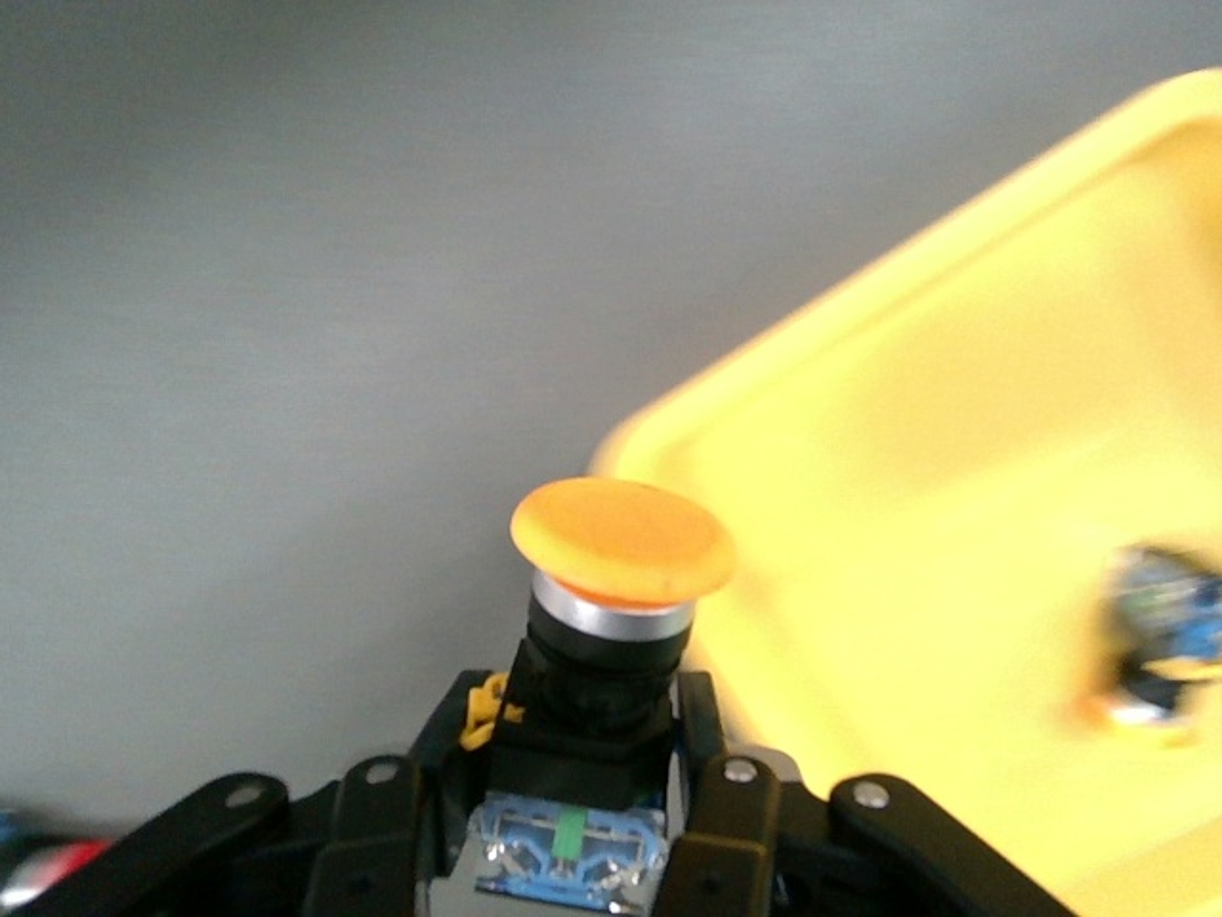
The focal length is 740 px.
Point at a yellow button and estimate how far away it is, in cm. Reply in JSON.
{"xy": [621, 543], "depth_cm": 12.4}
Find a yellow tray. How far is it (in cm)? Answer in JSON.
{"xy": [930, 457], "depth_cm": 28.8}
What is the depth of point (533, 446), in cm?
29.4
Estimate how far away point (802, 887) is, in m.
0.105
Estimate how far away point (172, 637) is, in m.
0.319
